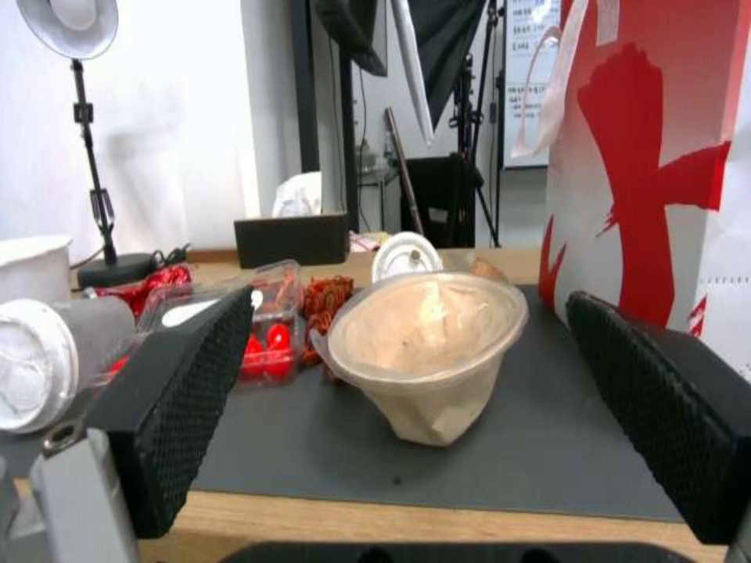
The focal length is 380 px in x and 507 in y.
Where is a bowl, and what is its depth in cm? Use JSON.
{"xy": [426, 348], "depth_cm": 36.6}
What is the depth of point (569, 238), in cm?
39.7
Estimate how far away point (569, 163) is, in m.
0.39
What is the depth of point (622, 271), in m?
0.31
